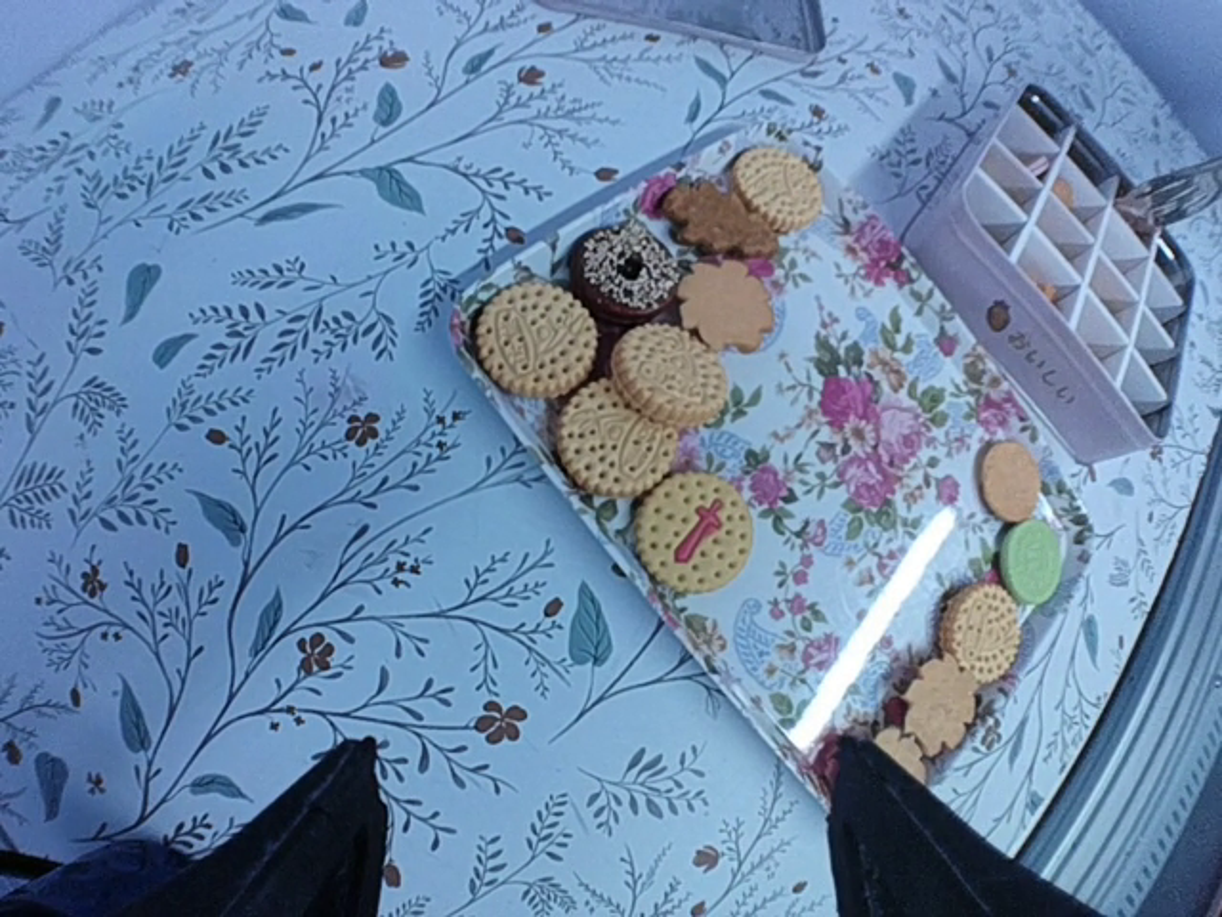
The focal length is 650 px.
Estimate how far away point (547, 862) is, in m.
0.22
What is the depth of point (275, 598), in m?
0.23
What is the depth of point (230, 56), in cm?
27.4
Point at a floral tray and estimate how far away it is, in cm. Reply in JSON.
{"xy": [850, 434], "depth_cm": 28.1}
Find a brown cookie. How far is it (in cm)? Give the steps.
Pixel: (715, 220)
Edges: (667, 196), (775, 254)
Span in the image = sqrt((775 - 667)**2 + (254 - 196)**2) = 123 px
True span ~ 5.6 cm
Depth = focal length * true span / span in the image = 650 * 5.6 / 123 = 29.6 cm
